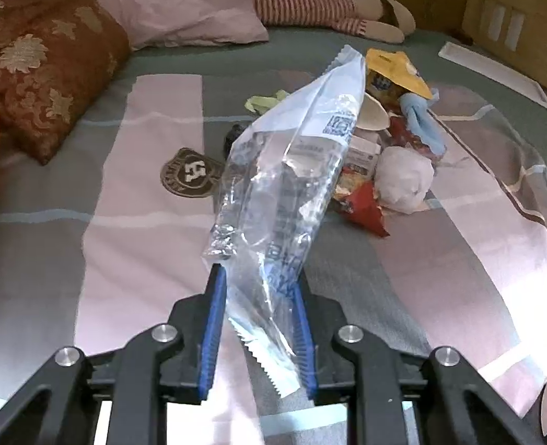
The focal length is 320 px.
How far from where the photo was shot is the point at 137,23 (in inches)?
25.20

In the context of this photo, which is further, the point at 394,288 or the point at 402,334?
the point at 394,288

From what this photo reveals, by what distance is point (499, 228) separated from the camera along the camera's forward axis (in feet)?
1.115

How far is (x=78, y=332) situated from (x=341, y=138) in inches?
9.22

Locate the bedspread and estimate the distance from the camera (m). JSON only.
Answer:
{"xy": [143, 150], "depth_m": 0.380}

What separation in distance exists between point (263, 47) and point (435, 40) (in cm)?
93.6

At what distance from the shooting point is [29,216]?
11.09 inches

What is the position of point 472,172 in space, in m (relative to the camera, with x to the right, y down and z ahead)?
(0.306, -0.070, 0.420)

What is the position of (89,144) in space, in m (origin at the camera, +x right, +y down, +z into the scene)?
(-0.253, -0.104, 0.381)

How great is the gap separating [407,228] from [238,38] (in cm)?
65.9

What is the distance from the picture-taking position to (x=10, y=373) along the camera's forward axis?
0.168m

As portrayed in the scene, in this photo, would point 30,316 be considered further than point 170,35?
No

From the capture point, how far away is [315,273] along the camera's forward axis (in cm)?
28.0

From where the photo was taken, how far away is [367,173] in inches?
14.41

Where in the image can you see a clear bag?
(290, 171)

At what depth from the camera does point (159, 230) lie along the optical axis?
11.61 inches

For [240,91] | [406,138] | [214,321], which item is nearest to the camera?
[214,321]

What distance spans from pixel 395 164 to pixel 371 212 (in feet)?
0.206

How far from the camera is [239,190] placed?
0.423ft
